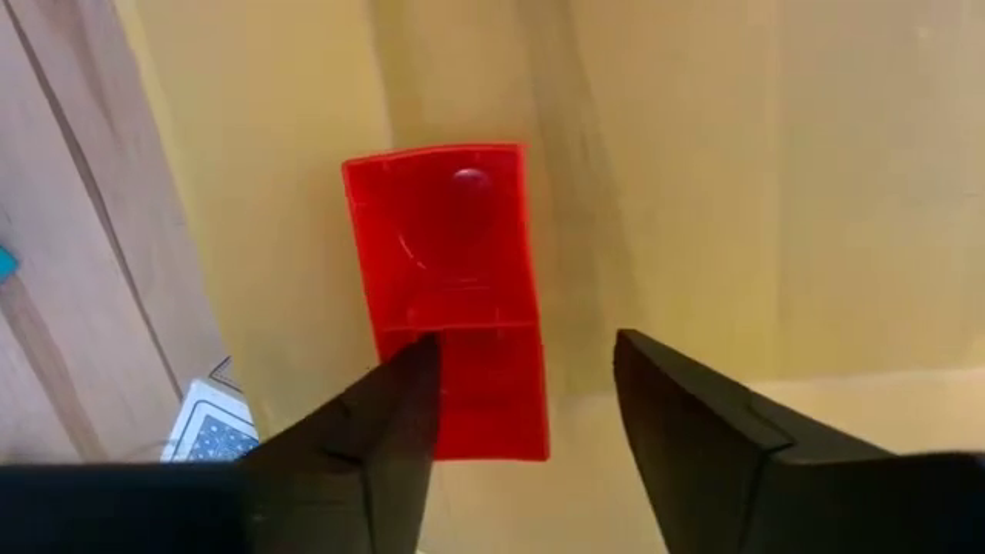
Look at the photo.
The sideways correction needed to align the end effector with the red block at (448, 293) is 2 cm to the left.
